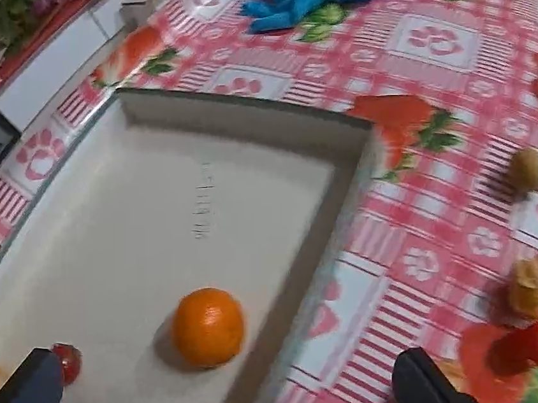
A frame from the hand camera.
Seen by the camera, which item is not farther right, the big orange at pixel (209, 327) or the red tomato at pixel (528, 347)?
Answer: the big orange
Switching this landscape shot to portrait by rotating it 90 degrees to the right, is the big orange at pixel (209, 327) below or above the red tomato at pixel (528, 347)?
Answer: above
